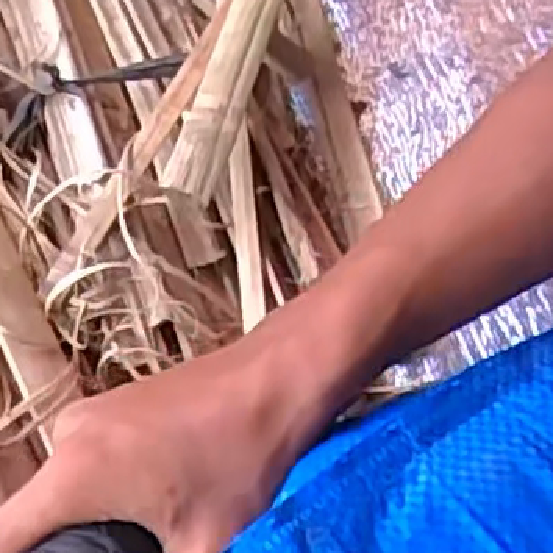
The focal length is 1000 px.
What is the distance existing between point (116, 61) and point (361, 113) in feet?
0.510

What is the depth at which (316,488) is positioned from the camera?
31.7cm

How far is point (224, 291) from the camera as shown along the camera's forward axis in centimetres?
53.9

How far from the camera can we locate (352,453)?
1.069 ft

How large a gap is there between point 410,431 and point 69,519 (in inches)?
4.63

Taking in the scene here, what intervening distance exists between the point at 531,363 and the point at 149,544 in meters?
0.152

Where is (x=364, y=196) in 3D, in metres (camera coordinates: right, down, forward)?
(0.052, -0.048, 0.593)

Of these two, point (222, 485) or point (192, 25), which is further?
point (192, 25)

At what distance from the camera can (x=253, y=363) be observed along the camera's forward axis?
35.9 cm

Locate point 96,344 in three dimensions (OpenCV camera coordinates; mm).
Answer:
(-92, 34, 504)

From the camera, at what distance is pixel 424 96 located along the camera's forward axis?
2.045ft

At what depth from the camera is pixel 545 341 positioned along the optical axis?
1.268 feet

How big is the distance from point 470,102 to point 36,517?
0.392 metres

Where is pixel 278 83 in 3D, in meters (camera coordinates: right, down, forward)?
(0.001, -0.119, 0.613)

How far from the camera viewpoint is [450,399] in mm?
352

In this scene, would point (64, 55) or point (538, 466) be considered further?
point (64, 55)

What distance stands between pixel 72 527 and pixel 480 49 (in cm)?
41.9

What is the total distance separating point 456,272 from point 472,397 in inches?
1.86

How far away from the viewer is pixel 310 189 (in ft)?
1.965

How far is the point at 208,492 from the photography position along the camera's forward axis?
0.334 metres
